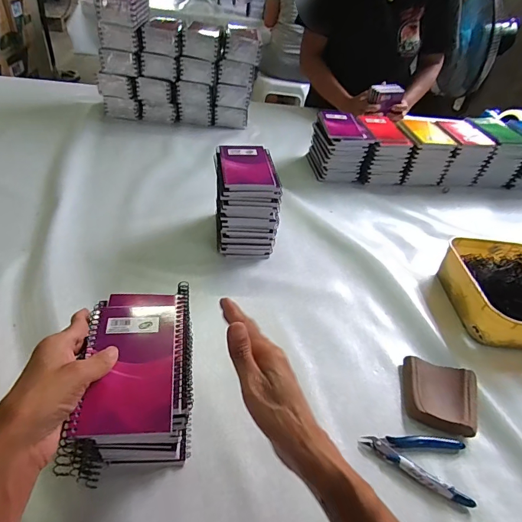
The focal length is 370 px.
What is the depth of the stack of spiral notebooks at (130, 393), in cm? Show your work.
Opposite edges: (107, 300), (94, 488)
True span ≈ 19.8 cm
Span in the image = √((107 − 94)² + (488 − 300)²) = 188 px
Distance = focal length × true span ÷ span in the image = 370 × 19.8 ÷ 188 = 39.0 cm
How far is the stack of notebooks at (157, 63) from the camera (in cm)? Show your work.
Opposite edges: (162, 16), (156, 121)
True span ≈ 29.3 cm
Span in the image = √((162 − 156)² + (121 − 16)²) = 105 px
Distance = focal length × true span ÷ span in the image = 370 × 29.3 ÷ 105 = 103.2 cm
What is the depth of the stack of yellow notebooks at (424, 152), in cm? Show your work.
Opposite edges: (426, 118), (426, 186)
True span ≈ 16.6 cm
Span in the image = 186 − 118 = 68 px
Distance = focal length × true span ÷ span in the image = 370 × 16.6 ÷ 68 = 90.3 cm
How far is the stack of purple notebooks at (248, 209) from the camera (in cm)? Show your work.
Opposite edges: (247, 145), (250, 257)
True span ≈ 19.7 cm
Span in the image = √((250 − 247)² + (257 − 145)²) = 112 px
Distance = focal length × true span ÷ span in the image = 370 × 19.7 ÷ 112 = 65.1 cm
